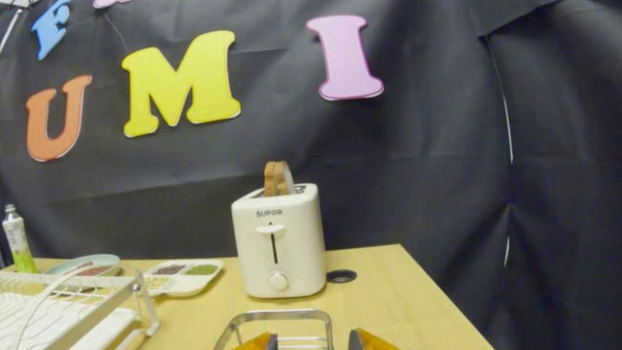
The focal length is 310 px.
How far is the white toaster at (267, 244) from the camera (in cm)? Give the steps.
True size ≈ 12.3 cm
Edges: (237, 248), (323, 237)
Size in pixels = √((323 - 237)² + (248 - 237)²) = 87 px
Distance = focal length · true size / size in pixels = 310 · 12.3 / 87 = 43.8 cm
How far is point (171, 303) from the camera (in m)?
0.43
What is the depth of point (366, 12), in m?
0.66
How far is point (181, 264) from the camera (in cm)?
61.6
